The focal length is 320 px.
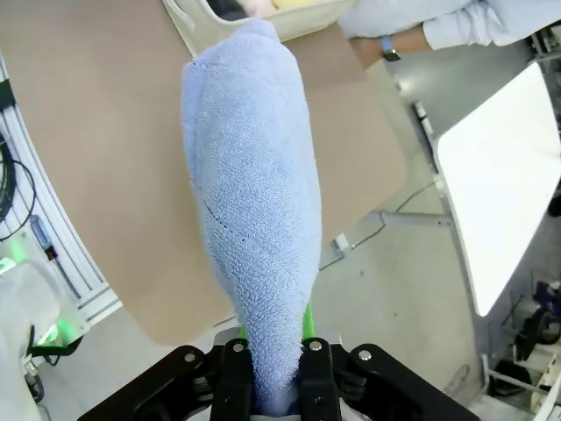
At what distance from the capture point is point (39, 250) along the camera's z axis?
0.47 m

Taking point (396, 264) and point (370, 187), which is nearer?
point (370, 187)

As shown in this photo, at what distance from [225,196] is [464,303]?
273.2 cm

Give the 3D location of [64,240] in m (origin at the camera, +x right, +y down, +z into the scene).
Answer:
(-0.408, 0.045, 0.502)

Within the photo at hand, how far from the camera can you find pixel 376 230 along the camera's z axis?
1.80 meters

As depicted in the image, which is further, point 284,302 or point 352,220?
point 352,220

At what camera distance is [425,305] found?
2.04 m

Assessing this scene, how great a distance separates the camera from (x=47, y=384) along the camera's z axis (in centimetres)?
104.8

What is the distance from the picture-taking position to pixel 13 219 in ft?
1.49

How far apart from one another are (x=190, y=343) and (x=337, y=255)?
51.38 inches

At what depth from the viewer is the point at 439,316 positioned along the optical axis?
2.12 metres

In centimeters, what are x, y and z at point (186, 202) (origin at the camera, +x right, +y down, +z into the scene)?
(-14.2, -2.2, 46.2)

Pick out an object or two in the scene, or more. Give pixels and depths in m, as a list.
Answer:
- periwinkle cone towel (250, 175): 0.118 m

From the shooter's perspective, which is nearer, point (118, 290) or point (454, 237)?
point (118, 290)

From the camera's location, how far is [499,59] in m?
2.42

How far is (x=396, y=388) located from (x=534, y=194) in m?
1.34

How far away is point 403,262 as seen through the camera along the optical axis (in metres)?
1.91

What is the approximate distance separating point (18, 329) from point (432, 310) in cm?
236.0
